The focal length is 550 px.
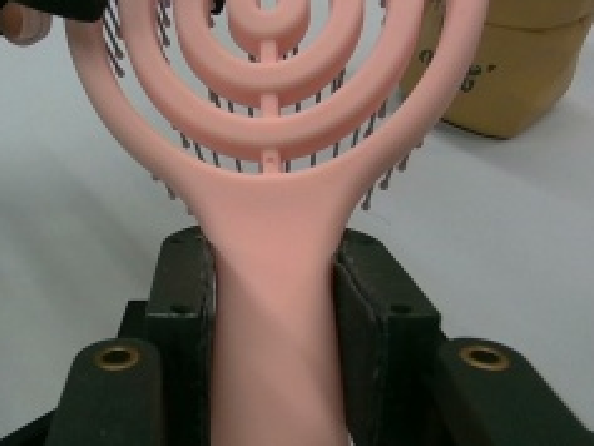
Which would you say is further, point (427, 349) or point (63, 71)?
point (63, 71)

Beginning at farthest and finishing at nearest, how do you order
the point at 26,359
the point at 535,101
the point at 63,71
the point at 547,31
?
the point at 63,71
the point at 535,101
the point at 547,31
the point at 26,359

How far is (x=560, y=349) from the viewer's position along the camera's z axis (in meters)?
0.203

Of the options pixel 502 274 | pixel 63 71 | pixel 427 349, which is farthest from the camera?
pixel 63 71

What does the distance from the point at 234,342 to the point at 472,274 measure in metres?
0.159

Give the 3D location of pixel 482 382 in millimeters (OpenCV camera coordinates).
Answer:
(22, 19, 68)

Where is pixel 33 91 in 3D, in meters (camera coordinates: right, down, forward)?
(-0.170, -0.086, 0.335)

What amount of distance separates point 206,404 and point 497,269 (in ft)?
0.578

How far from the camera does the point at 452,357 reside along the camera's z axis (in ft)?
0.241

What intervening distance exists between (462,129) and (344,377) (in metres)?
0.227

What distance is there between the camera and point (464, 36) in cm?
10.1

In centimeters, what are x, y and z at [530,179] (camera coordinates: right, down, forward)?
(10.5, -2.0, 26.7)

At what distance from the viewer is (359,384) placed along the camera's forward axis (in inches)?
3.27

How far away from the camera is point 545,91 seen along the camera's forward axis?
0.901 feet

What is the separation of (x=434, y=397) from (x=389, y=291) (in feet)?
0.052

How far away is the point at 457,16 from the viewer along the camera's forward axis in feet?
0.332

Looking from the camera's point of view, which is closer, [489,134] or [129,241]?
[129,241]

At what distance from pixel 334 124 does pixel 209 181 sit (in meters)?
0.025

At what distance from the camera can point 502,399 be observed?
6.5 cm

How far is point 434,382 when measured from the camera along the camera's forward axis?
74mm

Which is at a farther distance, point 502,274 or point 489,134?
point 489,134

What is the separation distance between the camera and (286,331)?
0.089 meters
